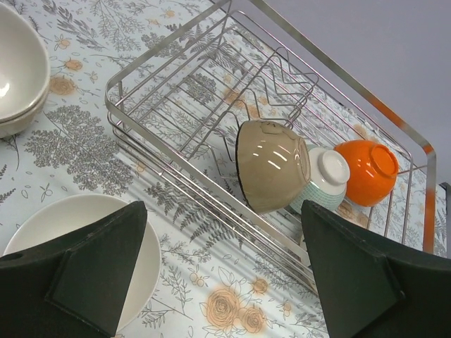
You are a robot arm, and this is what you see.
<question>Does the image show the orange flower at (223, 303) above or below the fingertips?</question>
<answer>below</answer>
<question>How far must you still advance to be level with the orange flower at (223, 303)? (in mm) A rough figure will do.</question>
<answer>approximately 7 mm</answer>
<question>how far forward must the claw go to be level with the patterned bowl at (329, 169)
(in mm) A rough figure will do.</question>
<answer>approximately 151 mm</answer>
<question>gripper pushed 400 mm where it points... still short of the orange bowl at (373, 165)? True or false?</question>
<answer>false</answer>
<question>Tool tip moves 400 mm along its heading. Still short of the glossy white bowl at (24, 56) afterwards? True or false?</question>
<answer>false</answer>
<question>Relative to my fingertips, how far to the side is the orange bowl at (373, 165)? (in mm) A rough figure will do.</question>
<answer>right: 221 mm</answer>
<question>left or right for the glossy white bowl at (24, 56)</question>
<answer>left</answer>
